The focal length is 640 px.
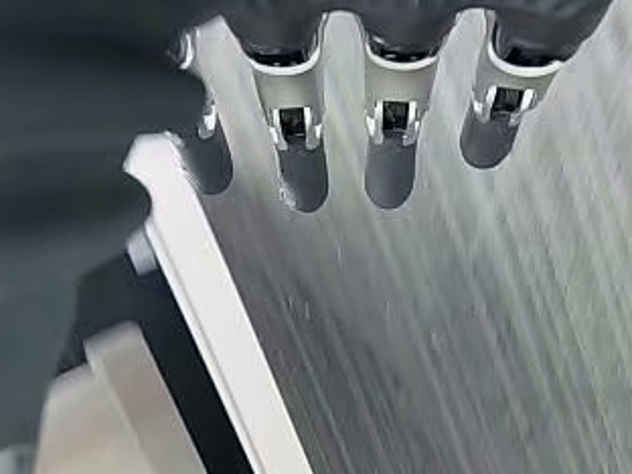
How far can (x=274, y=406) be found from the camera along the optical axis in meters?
1.04

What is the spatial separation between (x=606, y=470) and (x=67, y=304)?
2.709 ft

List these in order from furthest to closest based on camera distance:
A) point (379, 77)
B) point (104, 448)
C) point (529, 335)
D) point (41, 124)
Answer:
point (529, 335) > point (104, 448) > point (379, 77) > point (41, 124)

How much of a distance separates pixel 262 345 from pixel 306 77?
3.157 ft

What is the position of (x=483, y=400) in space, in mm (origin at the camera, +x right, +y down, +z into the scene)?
(224, 218, 827)

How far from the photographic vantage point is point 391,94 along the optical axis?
5.72 inches

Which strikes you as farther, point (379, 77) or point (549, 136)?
point (549, 136)

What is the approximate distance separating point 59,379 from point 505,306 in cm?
50.2

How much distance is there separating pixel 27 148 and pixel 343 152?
797 millimetres

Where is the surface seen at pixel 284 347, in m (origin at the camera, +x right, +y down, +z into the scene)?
(-0.051, 0.184, 1.039)

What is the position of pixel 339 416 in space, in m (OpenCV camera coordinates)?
(0.039, 0.293, 1.012)

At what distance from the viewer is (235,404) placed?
0.98m

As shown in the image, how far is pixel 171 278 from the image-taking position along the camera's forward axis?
3.087ft

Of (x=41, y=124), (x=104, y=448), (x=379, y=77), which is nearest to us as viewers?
(x=41, y=124)

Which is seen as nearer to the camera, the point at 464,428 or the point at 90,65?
the point at 90,65

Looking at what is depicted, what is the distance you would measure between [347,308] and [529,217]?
1.039 feet

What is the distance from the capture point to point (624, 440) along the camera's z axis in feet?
2.36

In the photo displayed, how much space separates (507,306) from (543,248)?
0.304 feet

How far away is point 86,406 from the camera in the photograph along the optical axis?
61.7 cm

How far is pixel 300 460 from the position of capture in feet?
3.47

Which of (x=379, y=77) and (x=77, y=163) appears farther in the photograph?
(x=379, y=77)

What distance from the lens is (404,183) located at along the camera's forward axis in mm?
185

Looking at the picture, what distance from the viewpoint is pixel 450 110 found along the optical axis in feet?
2.38
